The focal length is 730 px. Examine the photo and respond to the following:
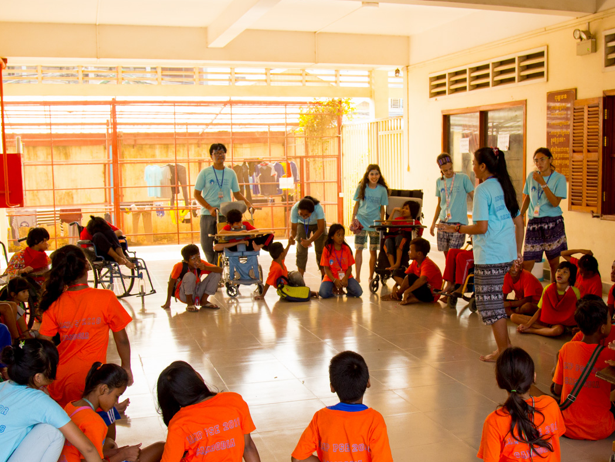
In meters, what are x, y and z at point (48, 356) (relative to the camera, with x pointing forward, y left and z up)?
(3.14, 1.08, -0.53)

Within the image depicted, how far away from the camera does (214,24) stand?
11332mm

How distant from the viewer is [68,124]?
15501 millimetres

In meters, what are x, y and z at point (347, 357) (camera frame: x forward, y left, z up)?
(3.00, -0.17, -0.52)

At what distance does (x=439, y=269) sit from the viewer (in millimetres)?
7982

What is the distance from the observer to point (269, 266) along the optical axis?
10109mm

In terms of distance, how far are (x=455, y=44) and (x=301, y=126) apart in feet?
18.7

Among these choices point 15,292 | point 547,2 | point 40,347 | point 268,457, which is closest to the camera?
point 40,347

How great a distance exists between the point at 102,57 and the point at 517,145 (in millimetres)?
6537

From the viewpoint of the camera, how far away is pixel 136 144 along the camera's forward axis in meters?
15.4

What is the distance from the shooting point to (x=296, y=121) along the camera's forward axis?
16.5m

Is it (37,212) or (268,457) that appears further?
(37,212)

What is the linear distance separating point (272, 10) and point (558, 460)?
346 inches

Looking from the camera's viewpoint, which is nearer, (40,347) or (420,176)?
(40,347)

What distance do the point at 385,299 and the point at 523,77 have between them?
348cm

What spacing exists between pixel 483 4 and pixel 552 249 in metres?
2.77

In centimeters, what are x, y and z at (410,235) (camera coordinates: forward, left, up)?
(884, -126, -6)

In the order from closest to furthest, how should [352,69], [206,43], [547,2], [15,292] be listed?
[15,292]
[547,2]
[206,43]
[352,69]

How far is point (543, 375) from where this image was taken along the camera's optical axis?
5.15m

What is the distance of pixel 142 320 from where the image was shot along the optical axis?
7431 millimetres

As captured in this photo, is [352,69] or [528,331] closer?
[528,331]

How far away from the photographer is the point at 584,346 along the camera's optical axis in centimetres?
387

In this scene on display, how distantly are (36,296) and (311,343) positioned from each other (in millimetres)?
2489
